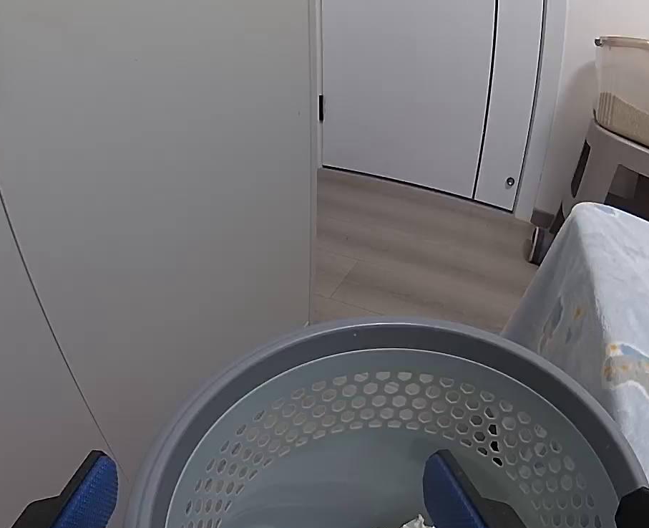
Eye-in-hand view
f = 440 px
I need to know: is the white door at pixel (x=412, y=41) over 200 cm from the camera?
No

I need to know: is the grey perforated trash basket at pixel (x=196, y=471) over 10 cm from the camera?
Yes

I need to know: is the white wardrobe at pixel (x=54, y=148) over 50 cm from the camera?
No

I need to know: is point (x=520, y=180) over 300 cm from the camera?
No

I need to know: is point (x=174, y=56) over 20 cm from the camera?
Yes

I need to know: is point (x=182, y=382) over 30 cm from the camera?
Yes

